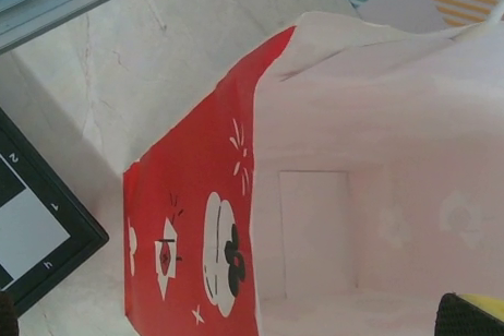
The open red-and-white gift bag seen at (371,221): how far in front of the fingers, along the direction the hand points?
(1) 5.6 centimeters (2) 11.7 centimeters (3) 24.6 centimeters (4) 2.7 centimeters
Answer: (3)
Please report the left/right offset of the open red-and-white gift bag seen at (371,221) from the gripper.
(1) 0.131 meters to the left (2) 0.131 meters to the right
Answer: (2)
